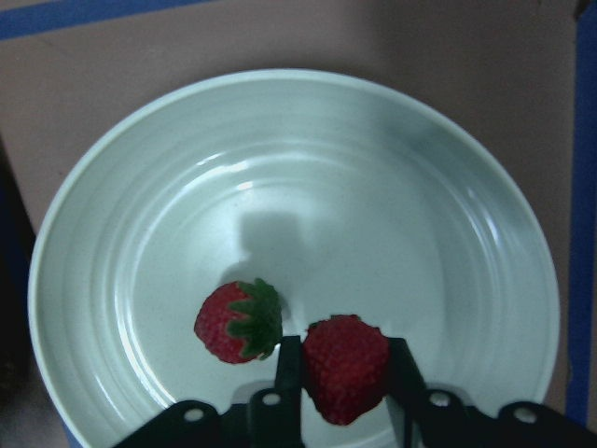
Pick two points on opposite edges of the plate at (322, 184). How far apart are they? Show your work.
Physical size: about 18.1 cm
Opposite edges: (31, 271), (539, 227)
Size in pixels = sqrt((539 - 31)^2 + (271 - 227)^2) = 510 px
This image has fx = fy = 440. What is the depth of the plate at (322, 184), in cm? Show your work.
Distance = focal length * physical size / size in pixels = 440 * 18.1 / 510 = 15.6 cm
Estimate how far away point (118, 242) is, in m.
0.17
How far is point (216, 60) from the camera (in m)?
0.16
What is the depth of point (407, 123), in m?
0.15
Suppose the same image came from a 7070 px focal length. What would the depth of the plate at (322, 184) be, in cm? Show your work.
Distance = focal length * physical size / size in pixels = 7070 * 18.1 / 510 = 250.9 cm
